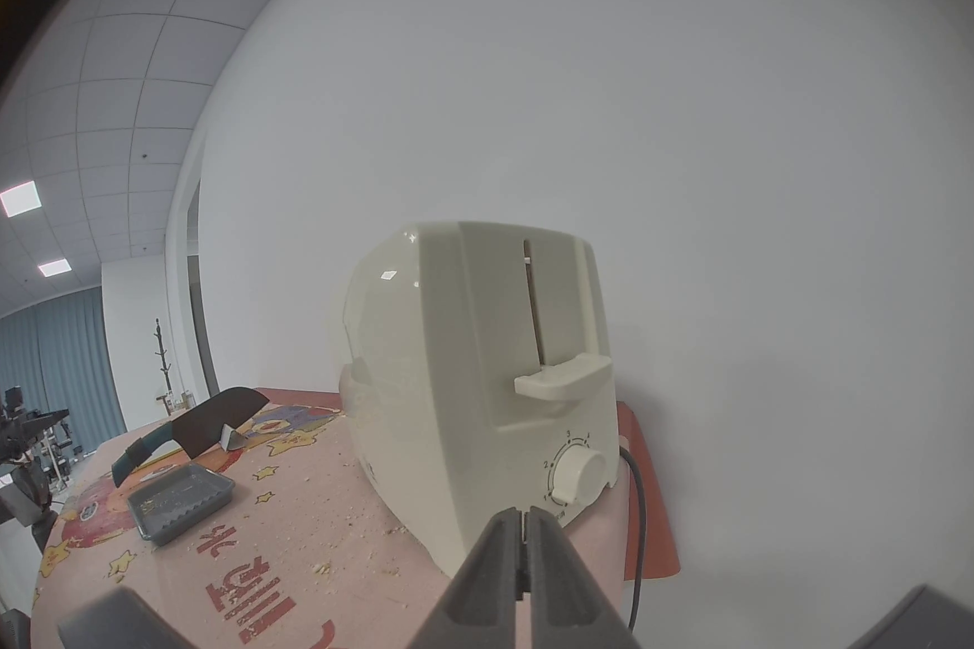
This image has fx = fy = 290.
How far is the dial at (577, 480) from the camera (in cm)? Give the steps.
Physical size ≈ 2.9 cm
Edge pixels: (566, 506), (591, 449)
Size in pixels = √((591 - 566)² + (506 - 449)²) = 62 px
Distance from the camera = focal length · physical size / size in pixels = 290 · 2.9 / 62 = 13.6 cm
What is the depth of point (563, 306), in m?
0.149
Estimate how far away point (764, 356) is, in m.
0.261
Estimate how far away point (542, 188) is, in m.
0.314
